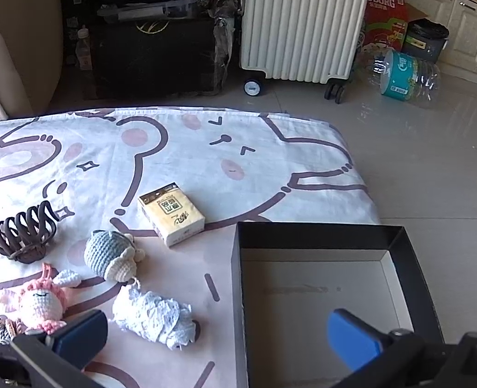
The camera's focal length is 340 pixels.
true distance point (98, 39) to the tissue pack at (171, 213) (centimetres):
68.3
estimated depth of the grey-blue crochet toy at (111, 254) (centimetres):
33.7
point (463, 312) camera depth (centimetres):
56.3
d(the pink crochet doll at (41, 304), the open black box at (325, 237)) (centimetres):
31.0
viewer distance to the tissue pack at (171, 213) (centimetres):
40.8
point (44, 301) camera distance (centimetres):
28.6
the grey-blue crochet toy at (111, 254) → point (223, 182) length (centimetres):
20.8
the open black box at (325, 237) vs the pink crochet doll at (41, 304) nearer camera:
pink crochet doll
